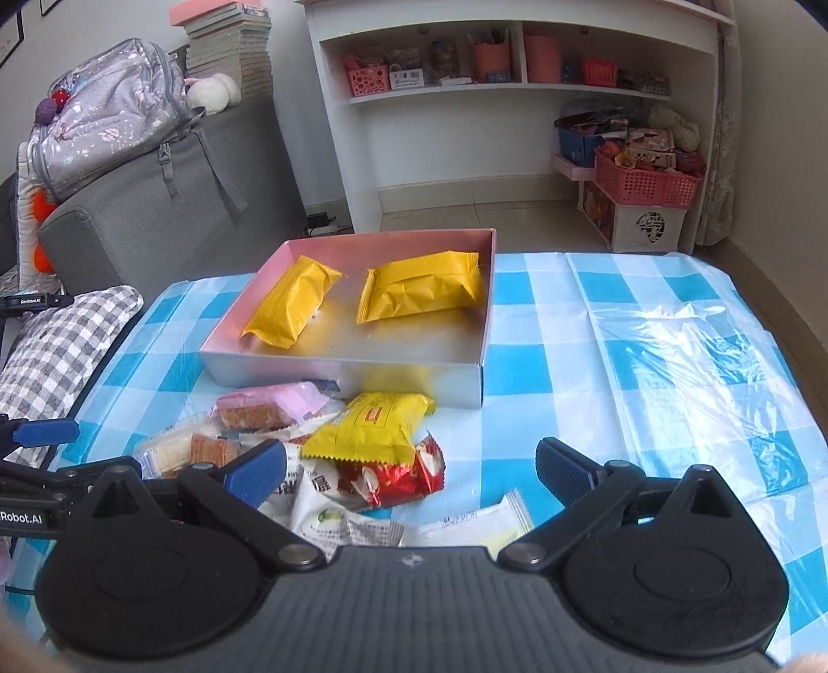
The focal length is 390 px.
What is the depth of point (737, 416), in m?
0.222
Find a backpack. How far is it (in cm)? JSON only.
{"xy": [124, 108], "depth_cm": 42.1}
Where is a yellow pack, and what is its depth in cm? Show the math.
Position in the image: (438, 281)
Edges: (361, 294), (480, 274)
Size in pixels = √((480 - 361)² + (294 - 274)²) = 121 px
Actual size ≈ 11.3 cm
Distance from the camera = focal length · actual size / size in pixels = 390 · 11.3 / 121 = 36.4 cm
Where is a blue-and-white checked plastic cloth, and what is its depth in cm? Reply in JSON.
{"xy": [639, 358], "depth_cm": 28.3}
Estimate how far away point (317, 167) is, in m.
1.122
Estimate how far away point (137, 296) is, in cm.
45.5
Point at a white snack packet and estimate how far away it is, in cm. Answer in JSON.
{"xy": [496, 526], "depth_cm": 19.7}
